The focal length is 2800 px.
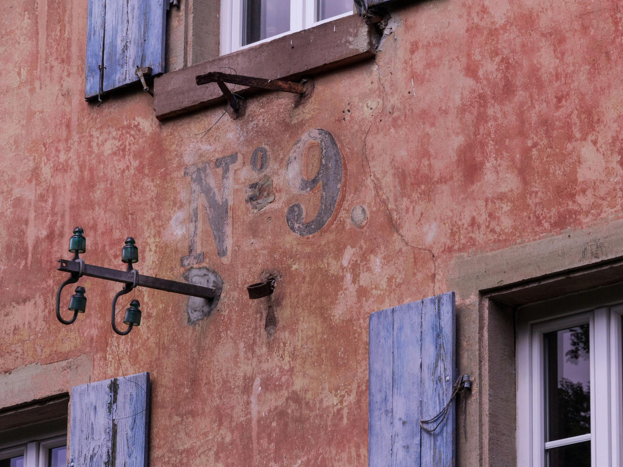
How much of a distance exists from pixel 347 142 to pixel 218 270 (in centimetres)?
90

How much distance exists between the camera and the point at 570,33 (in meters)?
10.3

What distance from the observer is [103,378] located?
12.2 meters

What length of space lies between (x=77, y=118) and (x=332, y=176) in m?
2.21

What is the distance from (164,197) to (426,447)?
2.80m

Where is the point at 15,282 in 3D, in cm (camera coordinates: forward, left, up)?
(1318, 140, -23)

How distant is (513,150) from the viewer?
34.0 ft

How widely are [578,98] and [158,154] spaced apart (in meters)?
2.93

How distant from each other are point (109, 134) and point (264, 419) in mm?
2305

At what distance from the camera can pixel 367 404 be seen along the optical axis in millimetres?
10494

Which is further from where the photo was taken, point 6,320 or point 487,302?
point 6,320

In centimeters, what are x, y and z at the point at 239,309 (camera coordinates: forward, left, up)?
(1159, 30, -32)

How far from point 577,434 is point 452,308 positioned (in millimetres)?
656

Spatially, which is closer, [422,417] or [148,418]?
[422,417]

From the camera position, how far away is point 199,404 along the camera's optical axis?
37.9 ft

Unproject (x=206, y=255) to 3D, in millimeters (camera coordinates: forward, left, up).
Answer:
(11973, 450, -94)

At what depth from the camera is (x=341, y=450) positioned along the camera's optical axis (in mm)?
10560

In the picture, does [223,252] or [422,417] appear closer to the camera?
[422,417]

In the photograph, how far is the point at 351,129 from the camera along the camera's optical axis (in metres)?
11.4

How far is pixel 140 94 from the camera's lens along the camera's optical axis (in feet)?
42.2

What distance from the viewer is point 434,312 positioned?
10218 millimetres
